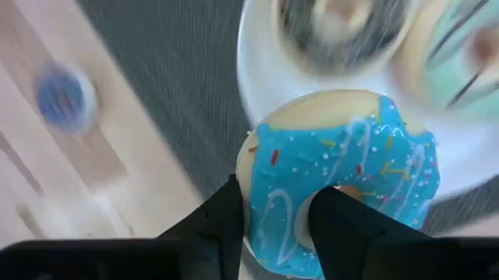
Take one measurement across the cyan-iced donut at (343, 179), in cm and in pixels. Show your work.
Real size ≈ 6.6 cm
Edges: (244, 220), (424, 131)
Size in pixels = sqrt((424 - 244)^2 + (220 - 131)^2) = 201 px
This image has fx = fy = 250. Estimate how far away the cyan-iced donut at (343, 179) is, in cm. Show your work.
Distance from the camera = focal length * real size / size in pixels = 250 * 6.6 / 201 = 8.2 cm
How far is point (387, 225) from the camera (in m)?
0.063
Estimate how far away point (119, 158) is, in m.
0.216
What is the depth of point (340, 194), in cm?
8.4
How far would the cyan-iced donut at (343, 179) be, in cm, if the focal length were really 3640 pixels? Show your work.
Distance from the camera = focal length * real size / size in pixels = 3640 * 6.6 / 201 = 119.5 cm
